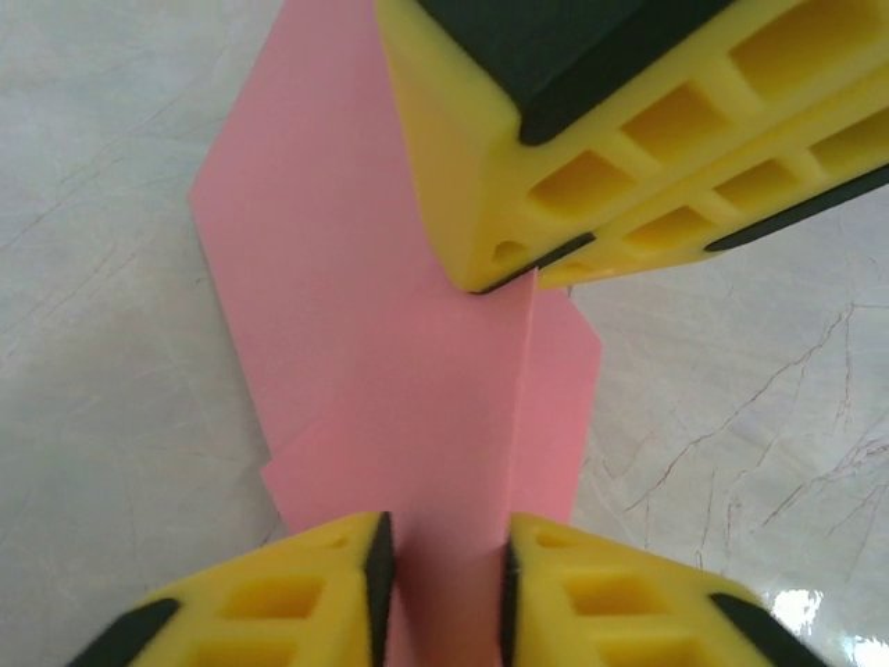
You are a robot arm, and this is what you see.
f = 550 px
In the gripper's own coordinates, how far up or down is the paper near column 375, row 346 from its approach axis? up by 2.2 cm
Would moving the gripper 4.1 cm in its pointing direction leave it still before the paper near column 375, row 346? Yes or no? no
